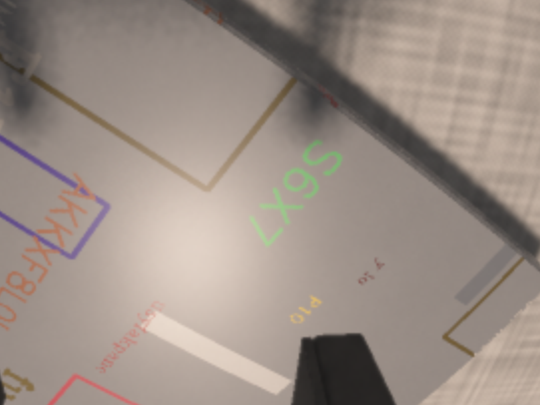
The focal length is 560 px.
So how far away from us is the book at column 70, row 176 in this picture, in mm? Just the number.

129

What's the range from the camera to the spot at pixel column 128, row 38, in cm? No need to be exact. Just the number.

11

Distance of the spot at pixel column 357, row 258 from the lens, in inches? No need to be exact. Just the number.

6

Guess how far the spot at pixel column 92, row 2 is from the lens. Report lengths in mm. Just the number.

110

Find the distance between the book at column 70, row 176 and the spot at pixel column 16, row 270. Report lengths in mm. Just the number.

34

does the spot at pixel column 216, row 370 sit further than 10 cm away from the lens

yes

